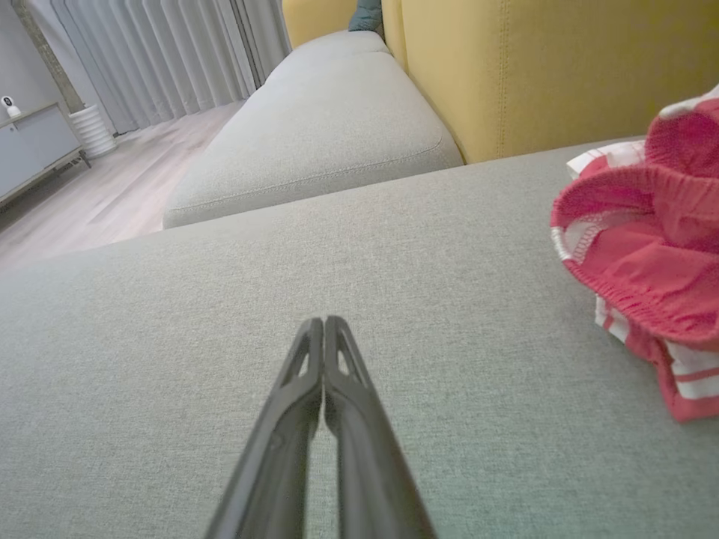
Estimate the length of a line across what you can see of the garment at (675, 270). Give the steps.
True size ≈ 14.7 cm
Endpoints: (675, 105), (675, 418)
Size in pixels = 418 − 105 = 313 px
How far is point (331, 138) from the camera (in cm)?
66.0
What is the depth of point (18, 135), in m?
2.281
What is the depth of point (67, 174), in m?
2.906
